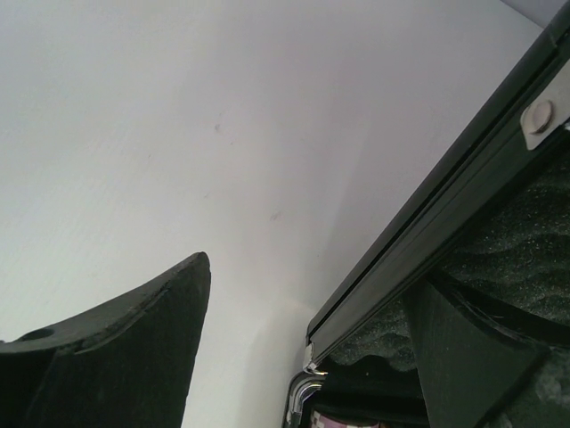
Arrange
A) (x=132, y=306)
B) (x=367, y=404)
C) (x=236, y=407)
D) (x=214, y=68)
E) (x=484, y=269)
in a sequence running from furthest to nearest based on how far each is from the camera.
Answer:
(x=214, y=68) > (x=236, y=407) > (x=367, y=404) > (x=484, y=269) > (x=132, y=306)

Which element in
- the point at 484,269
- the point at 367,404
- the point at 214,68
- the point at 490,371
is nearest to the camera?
the point at 490,371

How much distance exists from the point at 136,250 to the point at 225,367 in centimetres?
9.3

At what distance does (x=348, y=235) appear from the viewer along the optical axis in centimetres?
26.4

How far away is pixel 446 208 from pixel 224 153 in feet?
0.62

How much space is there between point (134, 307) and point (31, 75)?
0.23m

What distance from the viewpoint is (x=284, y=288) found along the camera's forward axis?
254 millimetres

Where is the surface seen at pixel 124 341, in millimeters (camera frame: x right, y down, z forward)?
(-34, 27, 82)

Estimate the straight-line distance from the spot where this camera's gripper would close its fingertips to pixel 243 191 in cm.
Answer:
12.0

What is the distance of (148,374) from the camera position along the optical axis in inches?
3.70

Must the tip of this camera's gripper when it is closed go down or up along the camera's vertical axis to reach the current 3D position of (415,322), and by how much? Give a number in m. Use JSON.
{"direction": "down", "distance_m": 0.018}

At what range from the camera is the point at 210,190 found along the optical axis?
0.841 feet

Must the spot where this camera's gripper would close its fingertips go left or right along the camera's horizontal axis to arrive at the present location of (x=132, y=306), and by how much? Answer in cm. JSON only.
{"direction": "left", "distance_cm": 4.4}

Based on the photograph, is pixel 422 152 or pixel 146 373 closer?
pixel 146 373

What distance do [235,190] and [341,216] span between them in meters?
0.07

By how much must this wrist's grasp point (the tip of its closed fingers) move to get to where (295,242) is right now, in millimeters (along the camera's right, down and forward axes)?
(0, 1, 110)

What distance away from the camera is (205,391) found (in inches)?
9.49

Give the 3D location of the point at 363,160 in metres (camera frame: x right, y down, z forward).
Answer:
(0.057, -0.038, 0.272)

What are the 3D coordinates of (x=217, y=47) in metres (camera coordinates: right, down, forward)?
(-0.046, -0.115, 0.269)

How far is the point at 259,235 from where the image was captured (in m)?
0.26

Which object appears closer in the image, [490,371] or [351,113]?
[490,371]

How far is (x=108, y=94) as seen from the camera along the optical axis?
0.26 m

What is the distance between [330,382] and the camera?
216 mm

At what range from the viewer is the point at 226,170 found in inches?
10.20

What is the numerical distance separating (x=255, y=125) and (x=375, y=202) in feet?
0.33

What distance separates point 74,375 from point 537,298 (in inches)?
5.51

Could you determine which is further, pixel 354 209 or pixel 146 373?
pixel 354 209
